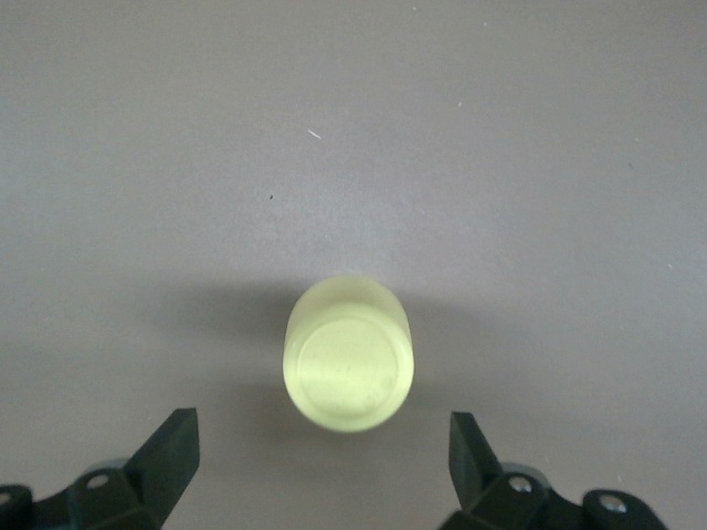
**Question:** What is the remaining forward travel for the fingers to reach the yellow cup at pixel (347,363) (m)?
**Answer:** 0.021

